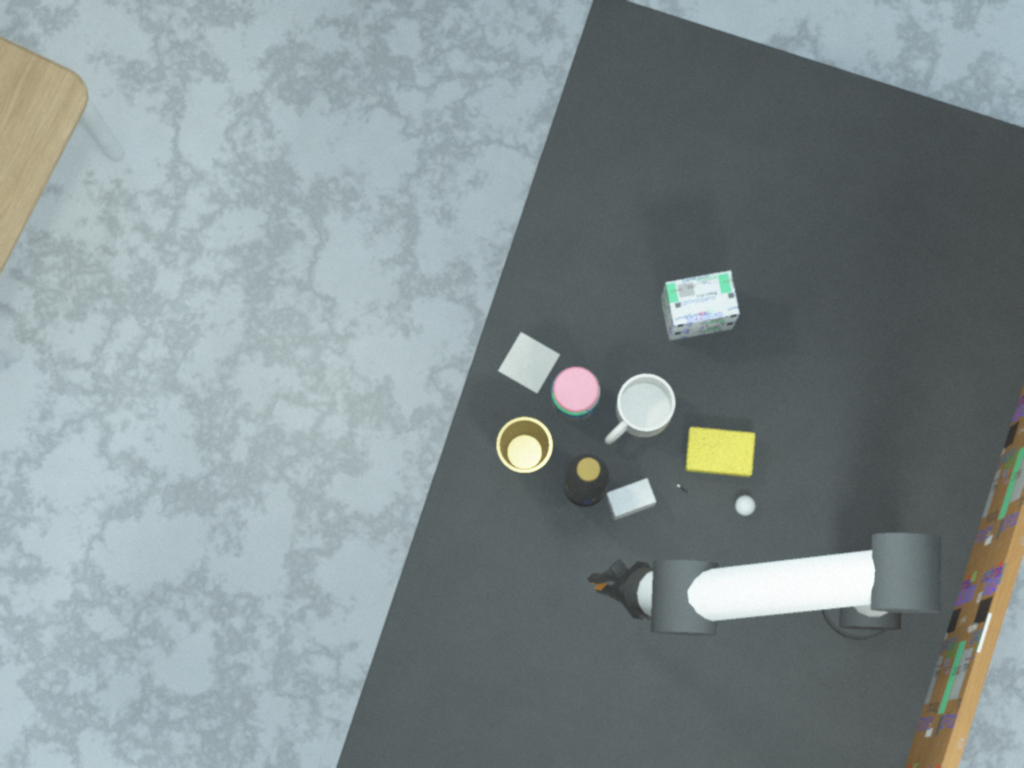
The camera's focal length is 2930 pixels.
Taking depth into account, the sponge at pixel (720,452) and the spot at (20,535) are 1.38 metres apart.
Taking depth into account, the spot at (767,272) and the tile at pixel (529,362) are 0.36 metres apart.
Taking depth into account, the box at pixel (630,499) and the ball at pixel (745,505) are 0.16 metres apart.
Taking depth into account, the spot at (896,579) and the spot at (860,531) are 0.62 metres apart.
